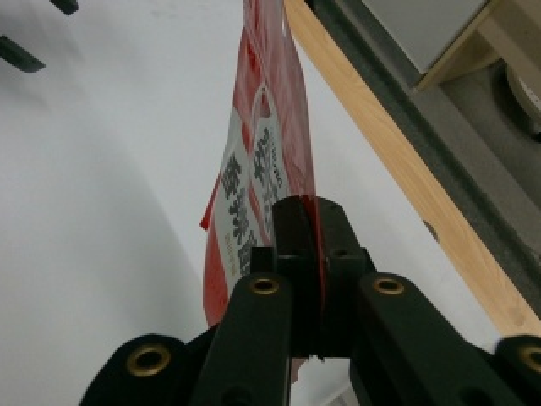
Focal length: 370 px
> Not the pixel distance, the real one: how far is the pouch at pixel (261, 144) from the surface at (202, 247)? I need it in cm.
Roughly 23.5 centimeters.
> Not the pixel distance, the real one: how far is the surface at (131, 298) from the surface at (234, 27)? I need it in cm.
Roughly 39.1 centimeters.
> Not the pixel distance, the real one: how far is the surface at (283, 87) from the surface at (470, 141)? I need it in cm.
Roughly 162.9 centimeters.
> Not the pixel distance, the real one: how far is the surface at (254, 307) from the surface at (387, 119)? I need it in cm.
Roughly 53.9 centimeters.
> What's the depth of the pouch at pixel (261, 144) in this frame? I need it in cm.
Roughly 15.3 centimeters.
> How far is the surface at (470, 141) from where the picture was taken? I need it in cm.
Roughly 150.1 centimeters.
